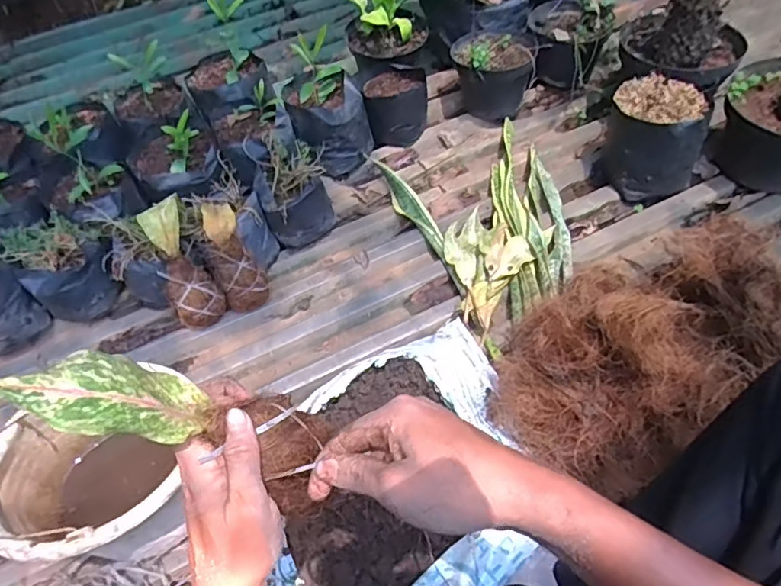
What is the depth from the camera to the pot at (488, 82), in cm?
117.6
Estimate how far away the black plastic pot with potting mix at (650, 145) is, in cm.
99.3
